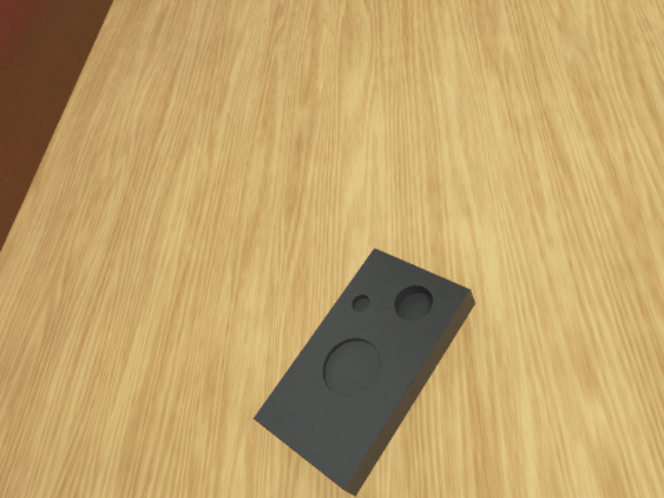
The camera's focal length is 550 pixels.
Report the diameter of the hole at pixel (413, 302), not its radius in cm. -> 2.3cm
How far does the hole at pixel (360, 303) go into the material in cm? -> 0.5cm
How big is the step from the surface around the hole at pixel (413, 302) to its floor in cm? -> 1.0cm
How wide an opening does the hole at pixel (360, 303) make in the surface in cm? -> 1.1cm
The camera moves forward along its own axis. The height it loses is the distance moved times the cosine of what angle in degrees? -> 40 deg
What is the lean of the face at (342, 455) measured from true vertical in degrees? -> 90 deg
